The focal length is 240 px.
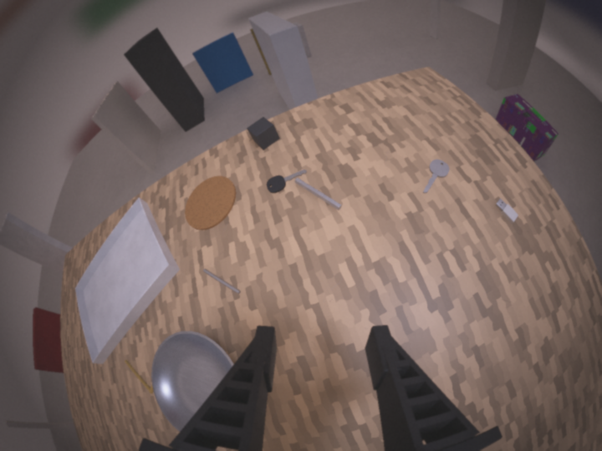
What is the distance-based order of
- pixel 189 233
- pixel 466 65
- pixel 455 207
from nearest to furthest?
pixel 455 207 < pixel 189 233 < pixel 466 65

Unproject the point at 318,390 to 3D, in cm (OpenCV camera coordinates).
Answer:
(1.8, 16.7, 19.8)

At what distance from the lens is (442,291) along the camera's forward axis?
20.8cm

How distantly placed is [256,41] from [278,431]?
8.409 ft

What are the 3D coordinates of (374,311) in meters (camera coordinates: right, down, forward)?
(0.074, 0.086, 0.220)

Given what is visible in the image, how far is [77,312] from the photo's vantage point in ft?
1.085

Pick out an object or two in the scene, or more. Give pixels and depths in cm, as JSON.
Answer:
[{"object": "coaster", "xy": [210, 203], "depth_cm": 33.0}, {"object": "block", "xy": [263, 133], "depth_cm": 32.8}, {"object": "key", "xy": [281, 181], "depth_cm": 31.3}, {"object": "bowl", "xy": [186, 374], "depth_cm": 22.9}, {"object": "plug", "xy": [507, 210], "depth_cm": 21.0}]

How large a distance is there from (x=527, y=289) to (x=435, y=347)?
0.441ft

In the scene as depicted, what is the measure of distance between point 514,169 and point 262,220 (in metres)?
0.367

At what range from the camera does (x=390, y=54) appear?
186.2cm

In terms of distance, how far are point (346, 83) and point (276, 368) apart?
2.118 m

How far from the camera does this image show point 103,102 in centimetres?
131.4

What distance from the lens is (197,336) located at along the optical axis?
0.752 feet

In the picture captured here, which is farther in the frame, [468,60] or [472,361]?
[468,60]

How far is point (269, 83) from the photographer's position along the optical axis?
2.046m

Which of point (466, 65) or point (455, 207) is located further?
point (466, 65)

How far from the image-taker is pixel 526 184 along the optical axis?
21.9 cm

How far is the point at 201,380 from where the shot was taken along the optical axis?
0.731 ft
